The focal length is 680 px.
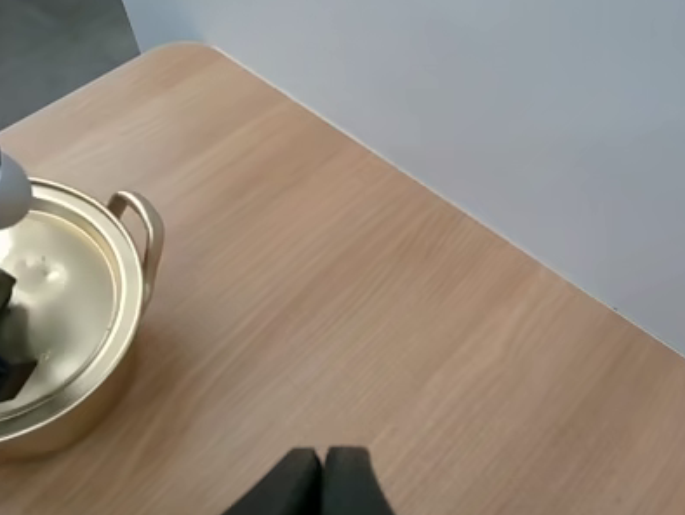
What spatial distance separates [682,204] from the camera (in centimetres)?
37.8

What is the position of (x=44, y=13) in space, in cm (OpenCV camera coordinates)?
(-79.5, -65.3, 190.4)

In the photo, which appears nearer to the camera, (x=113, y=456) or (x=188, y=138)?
(x=113, y=456)

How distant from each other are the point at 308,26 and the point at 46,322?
0.968 ft

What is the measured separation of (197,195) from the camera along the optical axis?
1.792 ft

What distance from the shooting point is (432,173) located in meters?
0.536

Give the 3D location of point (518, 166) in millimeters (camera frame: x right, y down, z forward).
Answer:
(122, -63, 459)

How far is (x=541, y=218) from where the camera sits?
474 mm

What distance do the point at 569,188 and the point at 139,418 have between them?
1.032 feet

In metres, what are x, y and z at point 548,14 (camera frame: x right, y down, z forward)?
(0.114, -0.134, 0.369)

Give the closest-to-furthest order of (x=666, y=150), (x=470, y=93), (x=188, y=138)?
(x=666, y=150) → (x=470, y=93) → (x=188, y=138)

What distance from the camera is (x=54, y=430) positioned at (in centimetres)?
39.7

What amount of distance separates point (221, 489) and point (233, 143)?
29.5 cm

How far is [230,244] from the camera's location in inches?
20.33

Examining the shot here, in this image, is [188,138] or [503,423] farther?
[188,138]

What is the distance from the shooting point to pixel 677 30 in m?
0.320

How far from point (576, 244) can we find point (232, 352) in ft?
0.819

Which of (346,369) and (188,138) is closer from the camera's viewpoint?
(346,369)

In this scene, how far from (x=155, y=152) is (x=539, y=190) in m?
0.315

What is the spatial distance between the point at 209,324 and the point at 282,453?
10.9 centimetres

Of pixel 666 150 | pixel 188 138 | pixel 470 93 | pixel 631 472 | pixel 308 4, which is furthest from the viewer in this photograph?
pixel 188 138

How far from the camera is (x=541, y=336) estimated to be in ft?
1.520

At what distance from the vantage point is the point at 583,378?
0.442 m
